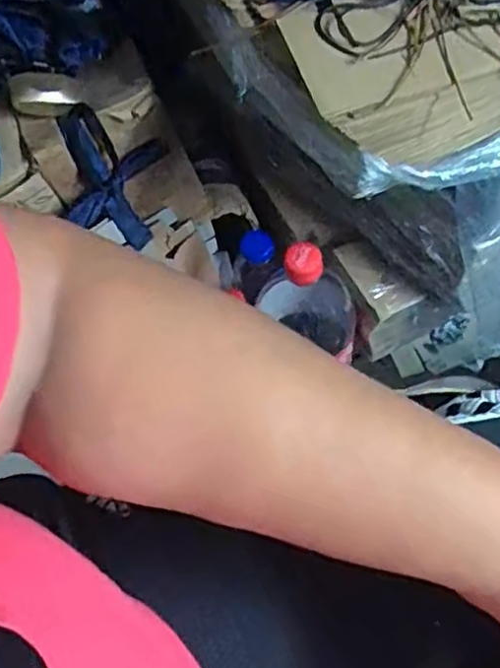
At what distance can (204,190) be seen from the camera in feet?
2.04

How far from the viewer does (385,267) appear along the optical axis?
2.031ft

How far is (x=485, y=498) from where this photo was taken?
0.680ft

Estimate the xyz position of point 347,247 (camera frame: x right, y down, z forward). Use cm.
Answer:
(9.3, -8.1, 62.7)

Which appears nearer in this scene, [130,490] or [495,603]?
[495,603]

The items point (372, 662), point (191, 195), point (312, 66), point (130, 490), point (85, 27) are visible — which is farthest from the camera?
point (191, 195)

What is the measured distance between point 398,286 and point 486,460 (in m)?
0.42

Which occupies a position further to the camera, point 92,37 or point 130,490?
point 92,37

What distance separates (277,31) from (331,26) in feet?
0.11

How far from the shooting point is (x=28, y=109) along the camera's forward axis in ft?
1.65

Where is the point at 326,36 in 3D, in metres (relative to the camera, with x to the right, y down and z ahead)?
(0.046, -0.178, 0.396)

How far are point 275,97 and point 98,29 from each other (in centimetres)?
18.8

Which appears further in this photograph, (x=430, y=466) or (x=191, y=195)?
(x=191, y=195)

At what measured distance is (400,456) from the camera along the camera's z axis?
214mm

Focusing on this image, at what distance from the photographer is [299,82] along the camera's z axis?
1.314ft

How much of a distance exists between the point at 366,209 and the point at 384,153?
8.28 inches

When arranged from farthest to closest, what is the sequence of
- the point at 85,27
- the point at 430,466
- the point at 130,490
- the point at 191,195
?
the point at 191,195
the point at 85,27
the point at 130,490
the point at 430,466

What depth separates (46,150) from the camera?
490 mm

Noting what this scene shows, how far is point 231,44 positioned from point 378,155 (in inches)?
4.94

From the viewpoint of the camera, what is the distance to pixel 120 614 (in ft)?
0.83

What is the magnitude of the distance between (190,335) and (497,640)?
0.21 m

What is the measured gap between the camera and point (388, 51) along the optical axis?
1.278 feet

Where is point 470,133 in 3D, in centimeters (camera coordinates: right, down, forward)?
(13.7, -12.4, 40.8)
